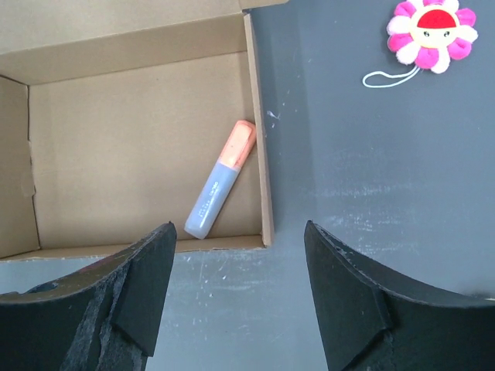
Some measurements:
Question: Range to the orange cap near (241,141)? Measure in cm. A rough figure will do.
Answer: ~27 cm

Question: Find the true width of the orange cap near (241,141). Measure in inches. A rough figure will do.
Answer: ~1 in

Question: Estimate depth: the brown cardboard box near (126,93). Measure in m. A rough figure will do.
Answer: ~0.31 m

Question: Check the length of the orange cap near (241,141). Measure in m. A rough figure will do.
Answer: ~0.04 m

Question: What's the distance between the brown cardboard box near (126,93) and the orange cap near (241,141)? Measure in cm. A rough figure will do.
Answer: ~14 cm

